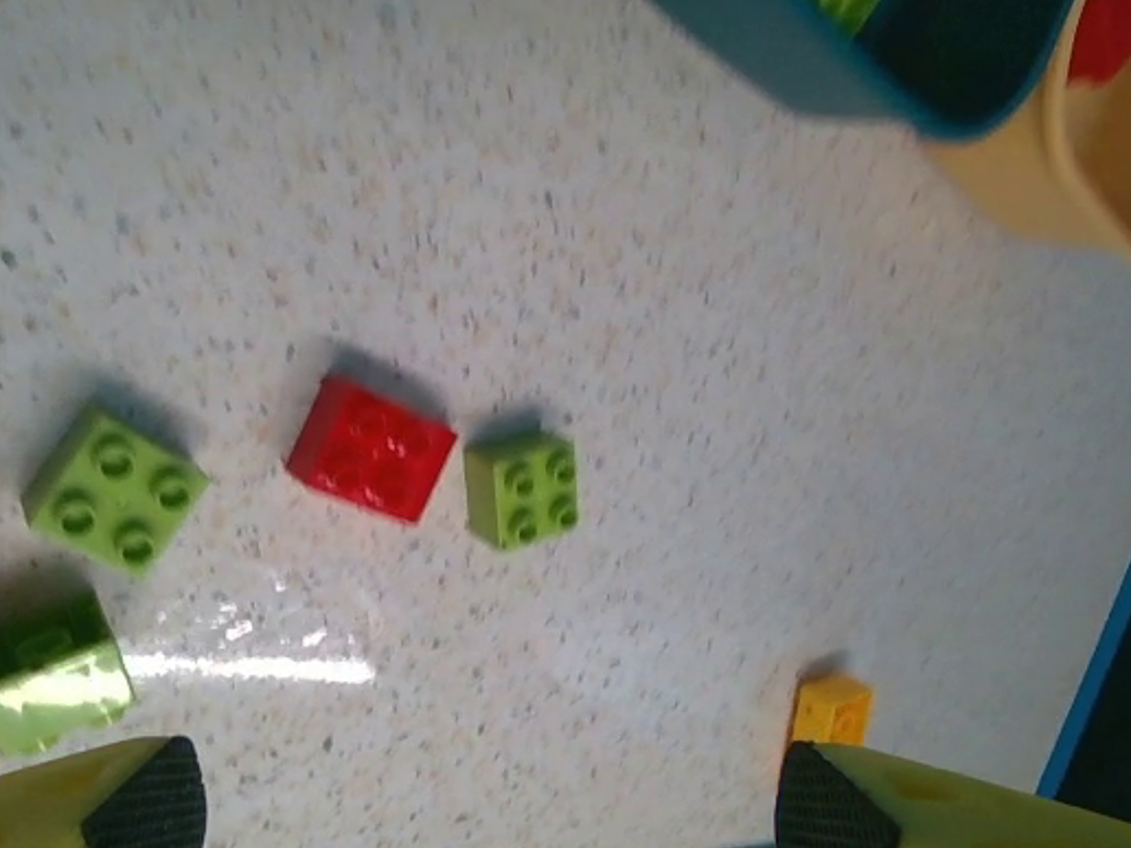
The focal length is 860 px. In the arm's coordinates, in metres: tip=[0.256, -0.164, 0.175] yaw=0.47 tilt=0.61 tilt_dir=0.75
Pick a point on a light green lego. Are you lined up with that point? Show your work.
Light green lego: pixel (110, 494)
Going straight down, the gripper lands at: (163, 455)
Offset right in the image ≈ -0.013 m
Offset up in the image ≈ -0.008 m
Image right, in the arm's axes = (cos(yaw), sin(yaw)) = (cos(0.47), sin(0.47)) = (0.892, 0.453)
Image up, in the arm's axes = (-sin(yaw), cos(yaw)) = (-0.453, 0.892)
Move = offset right · image right + offset up · image up = -0.013 · (0.892, 0.453) + (-0.008) · (-0.453, 0.892) = (-0.008, -0.013) m
Target = tip + move = (0.256, -0.164) + (-0.008, -0.013) = (0.248, -0.177) m
Distance to move = √((-0.008)² + (-0.013)²) = 0.015 m
Lined up (within 0.02 m)? 0.015 < 0.02, so yes
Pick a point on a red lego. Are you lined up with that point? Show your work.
Red lego: pixel (369, 450)
Going straight down, the gripper lands at: (163, 455)
Offset right in the image ≈ 0.056 m
Offset up in the image ≈ -0.008 m
Image right, in the arm's axes = (cos(yaw), sin(yaw)) = (cos(0.47), sin(0.47)) = (0.892, 0.453)
Image up, in the arm's axes = (-sin(yaw), cos(yaw)) = (-0.453, 0.892)
Move = offset right · image right + offset up · image up = 0.056 · (0.892, 0.453) + (-0.008) · (-0.453, 0.892) = (0.054, 0.018) m
Target = tip + move = (0.256, -0.164) + (0.054, 0.018) = (0.310, -0.146) m
Distance to move = √(0.054² + 0.018²) = 0.057 m
Lined up (within 0.02 m)? 0.057 ≥ 0.02, so no
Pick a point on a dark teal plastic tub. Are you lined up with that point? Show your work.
Dark teal plastic tub: pixel (956, 42)
Going straight down, the gripper lands at: (163, 455)
Offset right in the image ≈ 0.272 m
Offset up in the image ≈ 0.110 m
Image right, in the arm's axes = (cos(yaw), sin(yaw)) = (cos(0.47), sin(0.47)) = (0.892, 0.453)
Image up, in the arm's axes = (-sin(yaw), cos(yaw)) = (-0.453, 0.892)
Move = offset right · image right + offset up · image up = 0.272 · (0.892, 0.453) + 0.110 · (-0.453, 0.892) = (0.193, 0.221) m
Target = tip + move = (0.256, -0.164) + (0.193, 0.221) = (0.449, 0.057) m
Distance to move = √(0.193² + 0.221²) = 0.293 m
Lined up (within 0.02 m)? 0.293 ≥ 0.02, so no
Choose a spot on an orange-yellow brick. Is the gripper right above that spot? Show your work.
Orange-yellow brick: pixel (831, 702)
Going straight down, the gripper lands at: (163, 455)
Offset right in the image ≈ 0.290 m
Offset up in the image ≈ -0.172 m
Image right, in the arm's axes = (cos(yaw), sin(yaw)) = (cos(0.47), sin(0.47)) = (0.892, 0.453)
Image up, in the arm's axes = (-sin(yaw), cos(yaw)) = (-0.453, 0.892)
Move = offset right · image right + offset up · image up = 0.290 · (0.892, 0.453) + (-0.172) · (-0.453, 0.892) = (0.337, -0.022) m
Target = tip + move = (0.256, -0.164) + (0.337, -0.022) = (0.593, -0.186) m
Distance to move = √(0.337² + (-0.022)²) = 0.338 m
Lined up (within 0.02 m)? 0.338 ≥ 0.02, so no
